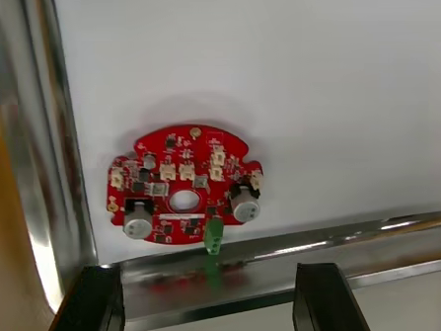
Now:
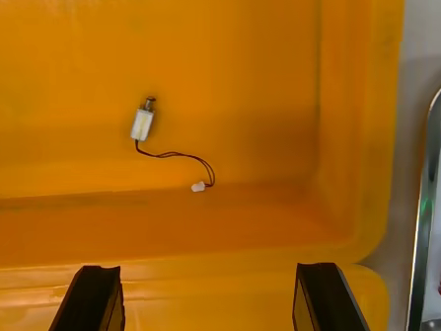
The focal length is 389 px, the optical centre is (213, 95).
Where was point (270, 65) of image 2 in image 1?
out of view
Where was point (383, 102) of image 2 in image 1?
out of view
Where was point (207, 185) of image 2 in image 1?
out of view
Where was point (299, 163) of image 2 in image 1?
out of view
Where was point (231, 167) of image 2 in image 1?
out of view
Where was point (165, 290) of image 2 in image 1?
out of view
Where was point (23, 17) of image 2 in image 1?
out of view
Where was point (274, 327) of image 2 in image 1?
out of view
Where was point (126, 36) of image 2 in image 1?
out of view
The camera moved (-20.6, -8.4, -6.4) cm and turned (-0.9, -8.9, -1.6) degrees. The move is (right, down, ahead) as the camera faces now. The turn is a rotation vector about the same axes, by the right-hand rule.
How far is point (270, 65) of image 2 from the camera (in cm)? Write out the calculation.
In image 1: out of view, so can't triangulate
Estimated depth ≈ 25.0 cm
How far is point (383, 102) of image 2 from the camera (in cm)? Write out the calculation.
In image 1: out of view, so can't triangulate
Estimated depth ≈ 18.9 cm
